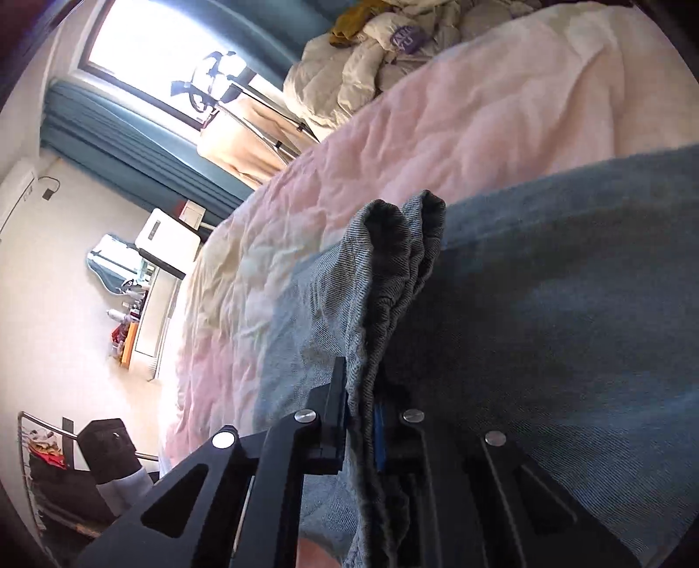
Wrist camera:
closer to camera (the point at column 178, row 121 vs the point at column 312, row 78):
the point at column 312, row 78
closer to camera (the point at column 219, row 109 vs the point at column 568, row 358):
the point at column 568, row 358
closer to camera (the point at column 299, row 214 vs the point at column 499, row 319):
the point at column 499, row 319
